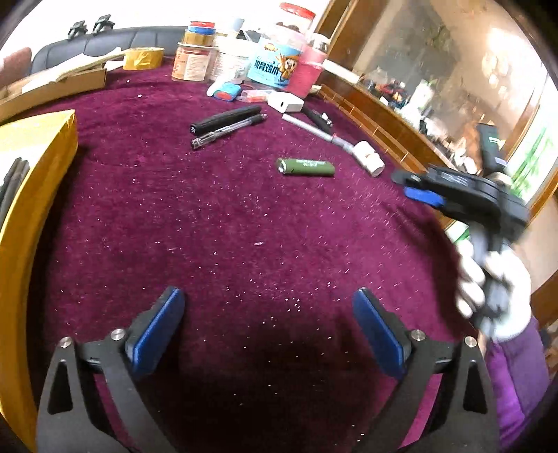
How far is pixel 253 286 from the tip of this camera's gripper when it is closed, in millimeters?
11

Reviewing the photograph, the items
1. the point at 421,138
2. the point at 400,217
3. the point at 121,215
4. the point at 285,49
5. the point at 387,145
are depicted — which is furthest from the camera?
the point at 387,145

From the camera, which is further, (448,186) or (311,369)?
(448,186)

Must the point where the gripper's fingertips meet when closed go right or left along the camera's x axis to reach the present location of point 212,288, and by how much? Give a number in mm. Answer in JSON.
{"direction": "left", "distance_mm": 34}

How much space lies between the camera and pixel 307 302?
0.142 m

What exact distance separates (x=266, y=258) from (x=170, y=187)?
96 mm

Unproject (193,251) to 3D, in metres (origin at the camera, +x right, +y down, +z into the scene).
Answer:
(-0.049, 0.014, 0.135)

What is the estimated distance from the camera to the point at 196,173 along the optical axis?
180 mm

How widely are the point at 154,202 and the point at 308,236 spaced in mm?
128

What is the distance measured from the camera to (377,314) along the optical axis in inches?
3.28

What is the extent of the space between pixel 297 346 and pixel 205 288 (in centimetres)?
6.7

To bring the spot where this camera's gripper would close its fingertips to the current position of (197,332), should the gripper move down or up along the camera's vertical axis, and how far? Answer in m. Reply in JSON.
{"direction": "down", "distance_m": 0.022}

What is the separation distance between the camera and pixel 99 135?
0.166 metres

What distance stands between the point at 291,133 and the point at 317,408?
0.330 meters

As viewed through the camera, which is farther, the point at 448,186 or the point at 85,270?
the point at 448,186

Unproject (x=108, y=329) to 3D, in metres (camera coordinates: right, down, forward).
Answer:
(-0.087, 0.055, 0.084)

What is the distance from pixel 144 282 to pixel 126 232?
3.9cm

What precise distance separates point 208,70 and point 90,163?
0.313 metres

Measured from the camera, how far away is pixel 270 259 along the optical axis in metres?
0.154

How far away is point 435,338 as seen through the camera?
158 millimetres

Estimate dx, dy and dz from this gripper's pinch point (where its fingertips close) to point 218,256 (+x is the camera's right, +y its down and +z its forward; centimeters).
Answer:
(-3.3, -1.7, 0.9)

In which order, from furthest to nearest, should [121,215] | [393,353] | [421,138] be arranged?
[421,138]
[121,215]
[393,353]

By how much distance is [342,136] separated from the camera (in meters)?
0.384

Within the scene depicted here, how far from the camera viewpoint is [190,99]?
0.912 ft

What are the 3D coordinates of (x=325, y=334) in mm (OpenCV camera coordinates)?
(39, 72, 131)

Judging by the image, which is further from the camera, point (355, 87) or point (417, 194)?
point (355, 87)

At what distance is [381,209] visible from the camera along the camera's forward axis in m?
0.265
